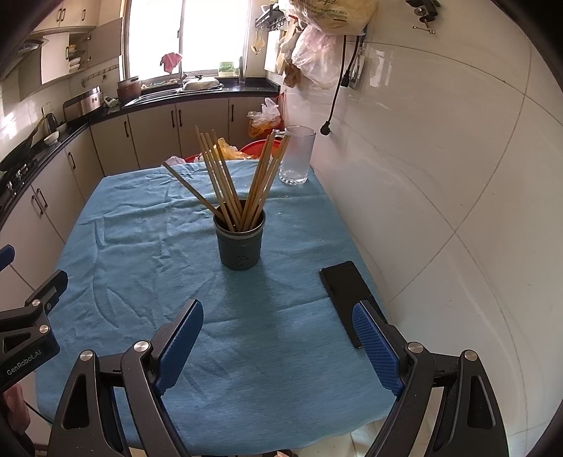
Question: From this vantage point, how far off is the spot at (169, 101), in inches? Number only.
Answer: 42.3

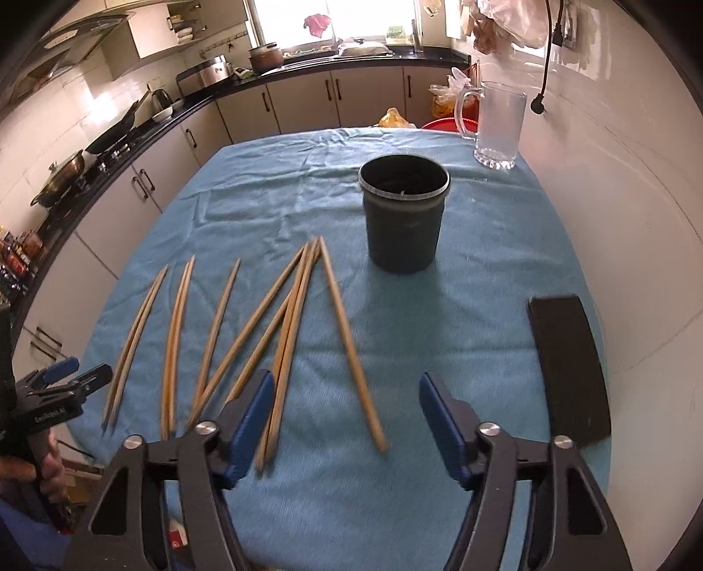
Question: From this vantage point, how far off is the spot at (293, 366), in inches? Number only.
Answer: 9.2

